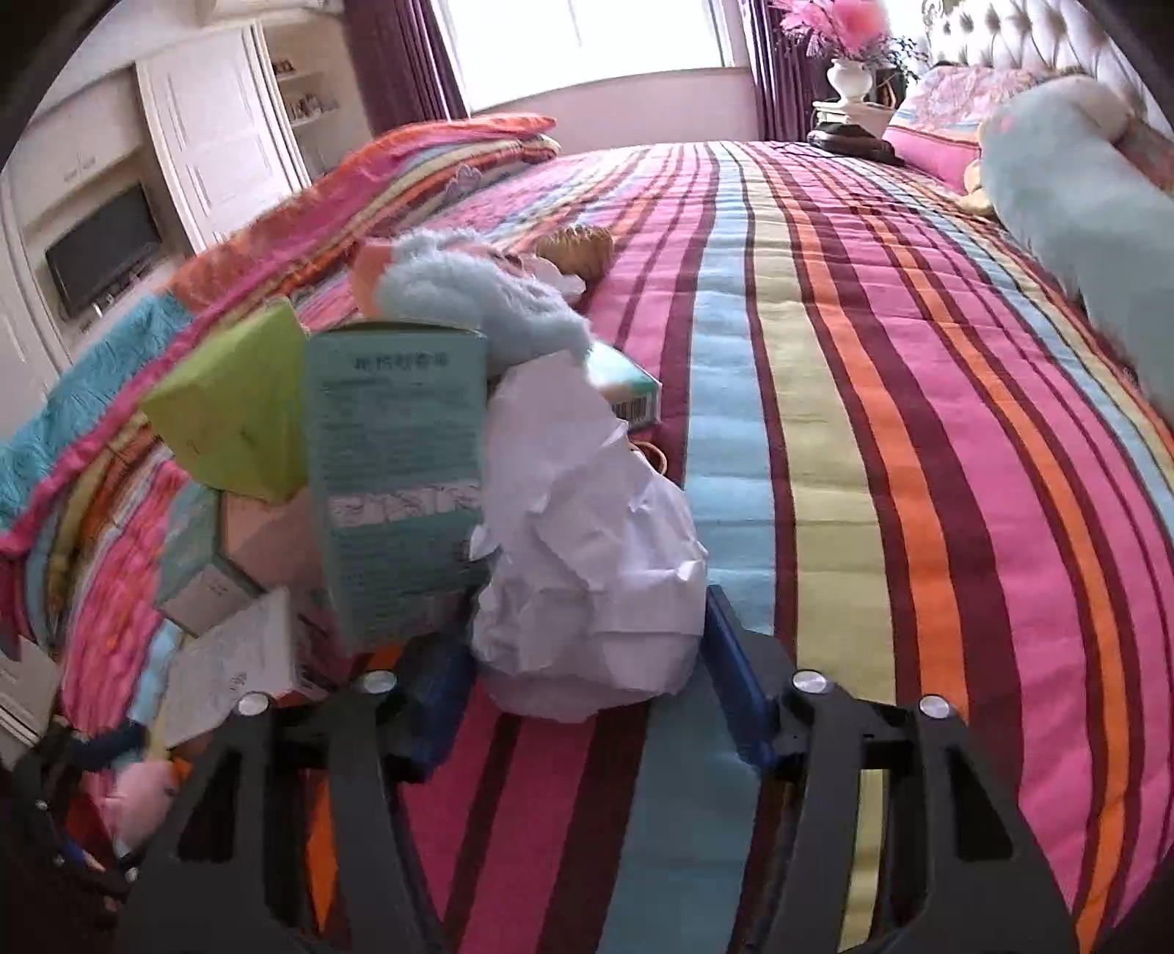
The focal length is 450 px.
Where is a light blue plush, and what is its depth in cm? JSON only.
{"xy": [434, 282], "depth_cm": 11.8}
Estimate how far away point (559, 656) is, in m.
0.094
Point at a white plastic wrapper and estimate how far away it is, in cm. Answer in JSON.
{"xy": [588, 621], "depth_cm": 9.4}
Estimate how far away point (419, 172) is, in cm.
66.9
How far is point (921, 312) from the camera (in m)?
0.211
